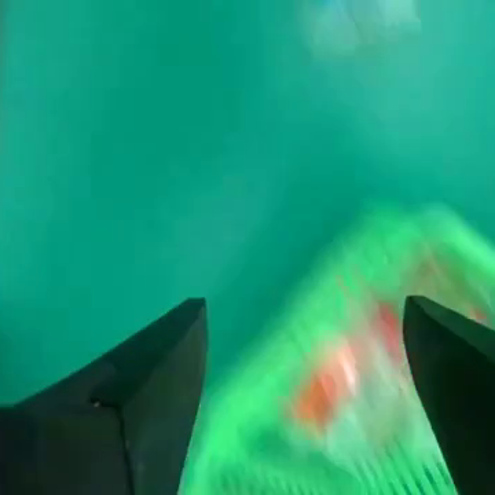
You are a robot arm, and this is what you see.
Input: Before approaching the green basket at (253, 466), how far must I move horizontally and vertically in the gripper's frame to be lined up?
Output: left 2 cm and down 12 cm
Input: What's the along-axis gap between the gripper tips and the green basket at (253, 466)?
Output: approx. 7 cm
